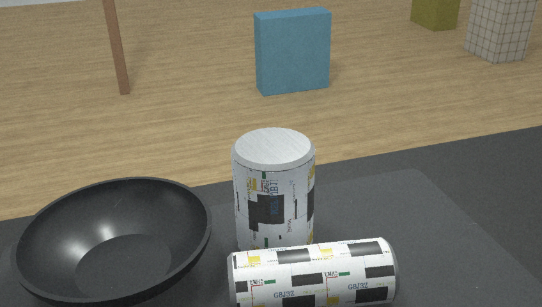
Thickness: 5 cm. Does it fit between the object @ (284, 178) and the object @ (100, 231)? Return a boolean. False
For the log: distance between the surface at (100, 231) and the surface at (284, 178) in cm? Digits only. 20
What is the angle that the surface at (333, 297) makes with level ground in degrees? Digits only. 85
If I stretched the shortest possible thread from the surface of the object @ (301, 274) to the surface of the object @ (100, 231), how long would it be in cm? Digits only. 2
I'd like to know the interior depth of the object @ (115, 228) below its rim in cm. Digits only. 4
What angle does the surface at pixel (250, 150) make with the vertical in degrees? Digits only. 90
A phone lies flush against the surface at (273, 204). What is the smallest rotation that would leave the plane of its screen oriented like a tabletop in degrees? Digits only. 90
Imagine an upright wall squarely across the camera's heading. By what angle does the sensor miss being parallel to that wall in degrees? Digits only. 30
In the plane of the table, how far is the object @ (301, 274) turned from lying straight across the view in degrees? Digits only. 7
